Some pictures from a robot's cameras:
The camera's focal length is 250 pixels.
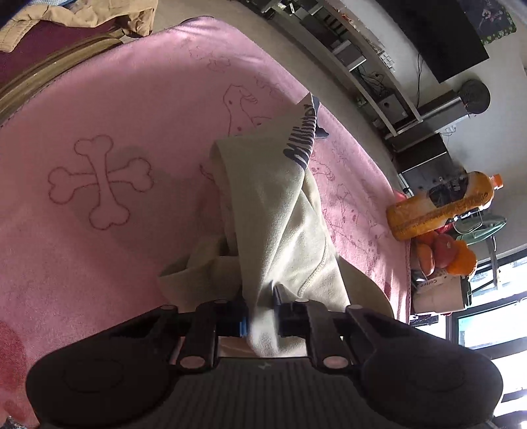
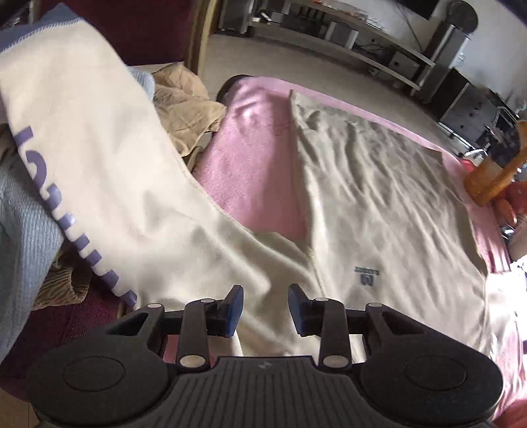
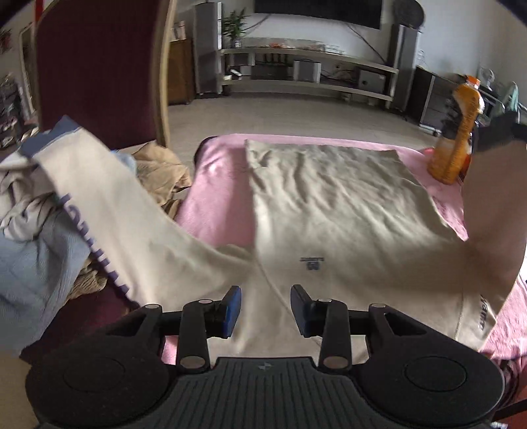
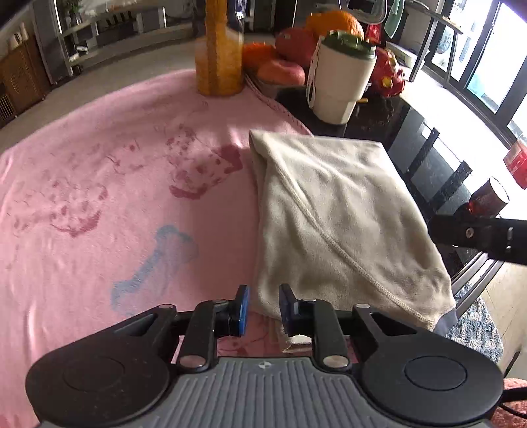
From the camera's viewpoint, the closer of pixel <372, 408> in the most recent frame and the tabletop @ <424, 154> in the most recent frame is pixel <372, 408> in the most recent frame.
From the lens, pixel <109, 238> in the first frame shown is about sixteen centimetres away.
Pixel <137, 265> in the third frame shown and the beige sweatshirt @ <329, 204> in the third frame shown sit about thirty-two centimetres from each other.
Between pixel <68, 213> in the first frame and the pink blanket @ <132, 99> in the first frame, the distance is fourteen centimetres.
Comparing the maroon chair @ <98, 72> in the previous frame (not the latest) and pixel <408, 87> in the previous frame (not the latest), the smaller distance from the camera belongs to the maroon chair @ <98, 72> in the previous frame (not the latest).
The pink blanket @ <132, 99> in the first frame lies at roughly twenty centimetres from the camera.
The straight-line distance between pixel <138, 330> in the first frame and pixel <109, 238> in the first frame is eleven centimetres.
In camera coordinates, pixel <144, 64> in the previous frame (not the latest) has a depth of thirty-two centimetres.
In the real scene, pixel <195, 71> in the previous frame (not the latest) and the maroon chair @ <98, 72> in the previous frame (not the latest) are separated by two hundred centimetres, point to point.
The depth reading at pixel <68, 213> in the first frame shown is fourteen centimetres.
